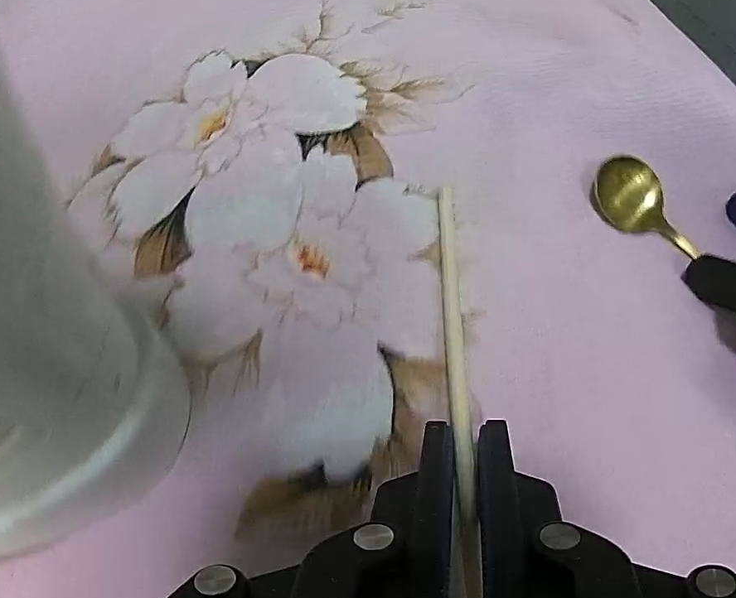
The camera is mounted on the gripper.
Q: More than 0.04 m between the camera and the point at x=132, y=561? (Y/N)
A: Y.
Q: Please verify whether the lens is less than 0.1 m from the point at x=39, y=345. (Y/N)
A: Y.
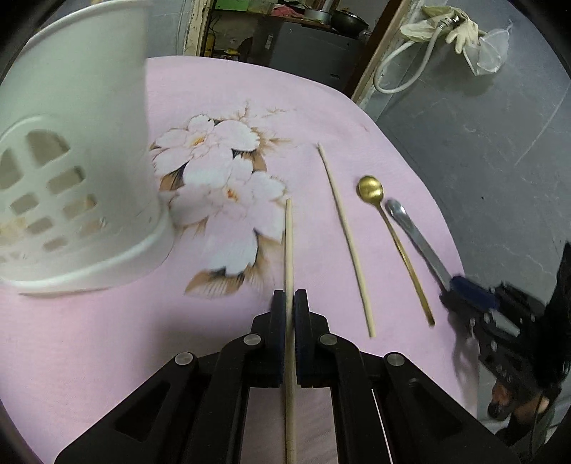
Q: More than 0.078 m between the camera and the point at x=259, y=279? (Y/N)
A: Y.
Q: Please verify whether the lens is less than 0.16 m from the point at x=282, y=422. (Y/N)
A: Y.
